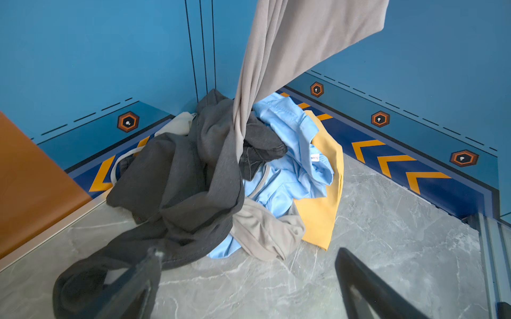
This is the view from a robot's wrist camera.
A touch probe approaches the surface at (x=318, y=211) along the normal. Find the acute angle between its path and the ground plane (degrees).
82 deg

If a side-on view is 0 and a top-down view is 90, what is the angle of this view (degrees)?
49 deg

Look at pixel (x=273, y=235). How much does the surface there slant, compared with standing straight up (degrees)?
70 deg

